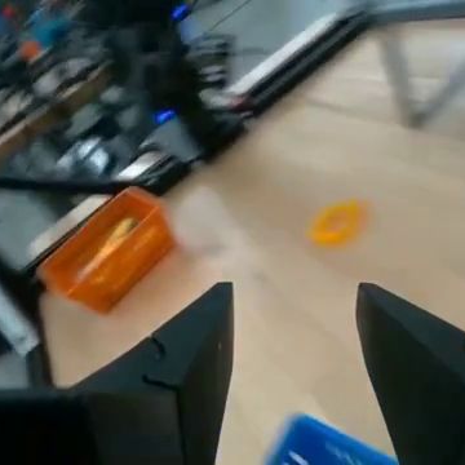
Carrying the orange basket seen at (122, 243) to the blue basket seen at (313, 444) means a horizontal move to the right in the frame.
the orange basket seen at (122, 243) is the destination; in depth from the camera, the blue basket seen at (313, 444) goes farther
